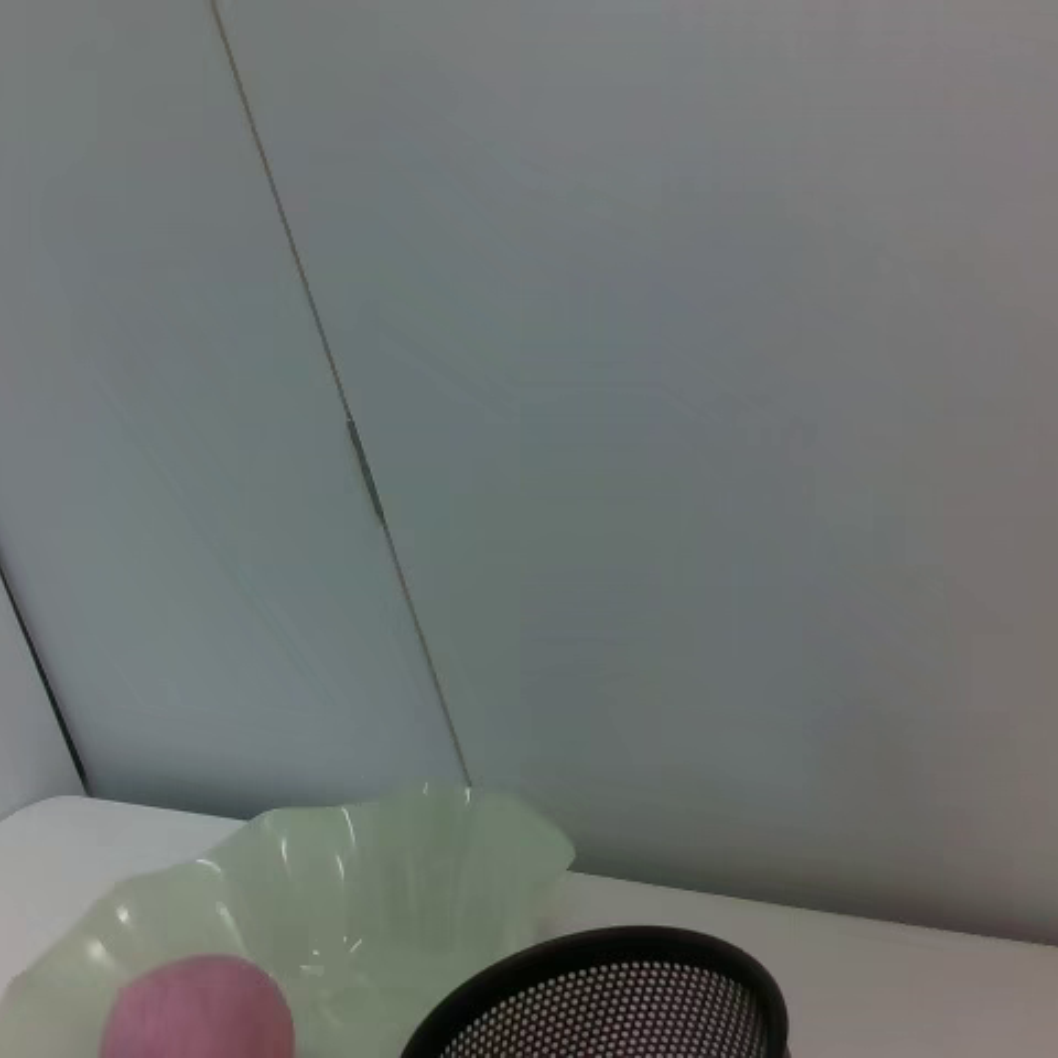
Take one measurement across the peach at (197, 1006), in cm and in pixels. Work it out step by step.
Actual size ~ 5.9 cm
Edge pixels: (113, 1006), (287, 1006)
Size in the image = 287 - 113 = 174 px
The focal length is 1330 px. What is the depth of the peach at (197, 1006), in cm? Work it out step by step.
Depth = focal length * actual size / size in the image = 1330 * 5.9 / 174 = 45.1 cm
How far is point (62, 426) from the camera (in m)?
0.77
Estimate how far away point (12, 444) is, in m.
0.82
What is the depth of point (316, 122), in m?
0.53
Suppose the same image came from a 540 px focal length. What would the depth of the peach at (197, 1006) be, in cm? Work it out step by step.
Depth = focal length * actual size / size in the image = 540 * 5.9 / 174 = 18.3 cm
